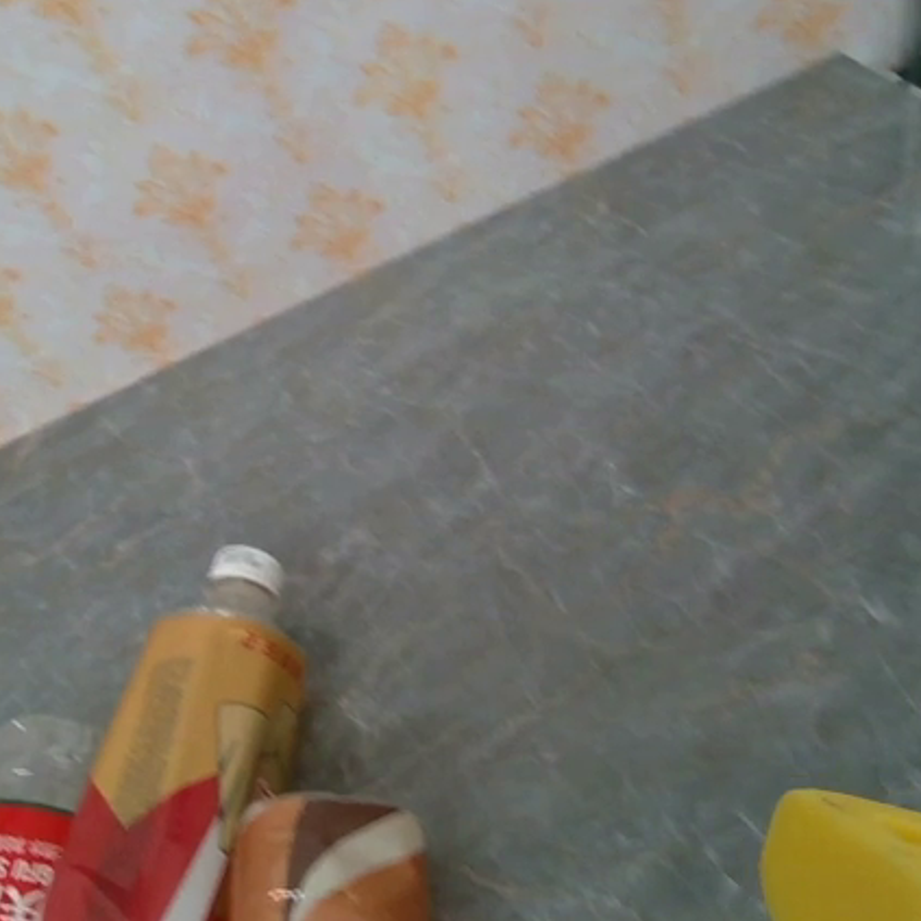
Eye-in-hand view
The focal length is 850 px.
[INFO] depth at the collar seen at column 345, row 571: Collar not visible
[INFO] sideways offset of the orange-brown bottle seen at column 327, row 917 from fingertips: 0.4 cm to the left
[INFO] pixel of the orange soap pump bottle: No orange soap pump bottle in this image
